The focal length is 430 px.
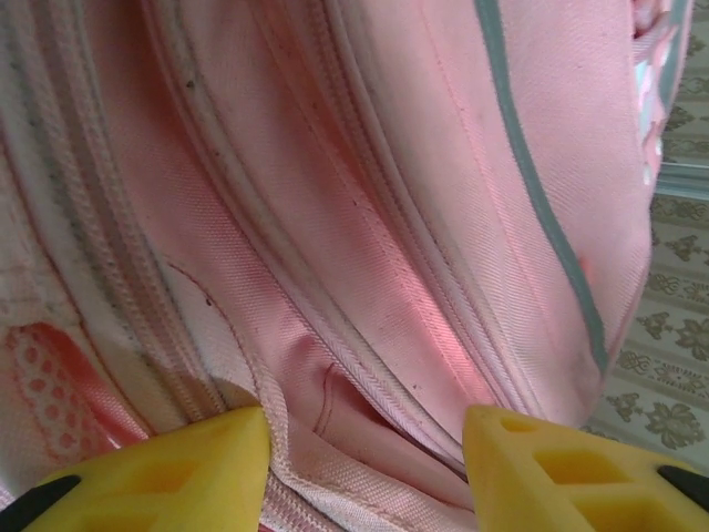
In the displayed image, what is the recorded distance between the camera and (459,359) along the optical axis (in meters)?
0.124

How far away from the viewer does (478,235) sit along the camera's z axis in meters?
0.114

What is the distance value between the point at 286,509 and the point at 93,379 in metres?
0.048

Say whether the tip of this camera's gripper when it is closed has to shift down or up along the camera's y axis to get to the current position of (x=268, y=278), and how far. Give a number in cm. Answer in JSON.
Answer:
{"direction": "up", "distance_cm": 3.2}

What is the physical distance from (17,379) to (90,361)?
0.034 feet

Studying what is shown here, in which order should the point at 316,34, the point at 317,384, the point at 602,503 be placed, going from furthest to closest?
the point at 317,384 > the point at 316,34 > the point at 602,503

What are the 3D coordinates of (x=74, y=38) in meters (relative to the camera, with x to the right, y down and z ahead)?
(-0.043, -0.034, 0.064)

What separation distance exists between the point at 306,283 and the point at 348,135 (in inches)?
1.32

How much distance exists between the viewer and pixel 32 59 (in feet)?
0.203

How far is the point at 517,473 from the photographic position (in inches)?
2.52

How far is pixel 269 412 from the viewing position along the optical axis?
0.087 meters

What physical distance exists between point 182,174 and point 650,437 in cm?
78.1

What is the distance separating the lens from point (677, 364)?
65.8 centimetres

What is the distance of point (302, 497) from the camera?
0.094m

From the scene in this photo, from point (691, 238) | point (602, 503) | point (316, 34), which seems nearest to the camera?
point (602, 503)

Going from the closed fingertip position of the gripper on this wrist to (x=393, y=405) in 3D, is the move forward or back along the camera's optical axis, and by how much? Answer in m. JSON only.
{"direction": "forward", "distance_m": 0.020}

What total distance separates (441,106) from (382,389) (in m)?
0.071

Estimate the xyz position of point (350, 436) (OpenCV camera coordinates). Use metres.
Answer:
(-0.002, 0.043, 0.110)

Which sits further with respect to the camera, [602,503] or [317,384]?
[317,384]

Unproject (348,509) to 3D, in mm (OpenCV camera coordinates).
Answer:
(-2, 56, 99)

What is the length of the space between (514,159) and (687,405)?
71.5cm

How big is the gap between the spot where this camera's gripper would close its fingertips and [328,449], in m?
0.013

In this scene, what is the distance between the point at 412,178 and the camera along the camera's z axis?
3.87 inches

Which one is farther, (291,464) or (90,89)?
(291,464)

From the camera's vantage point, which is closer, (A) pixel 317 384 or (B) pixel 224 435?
(B) pixel 224 435

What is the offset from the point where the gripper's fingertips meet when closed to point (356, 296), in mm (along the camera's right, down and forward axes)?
(-2, -27, 10)

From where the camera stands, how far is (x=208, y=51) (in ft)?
0.264
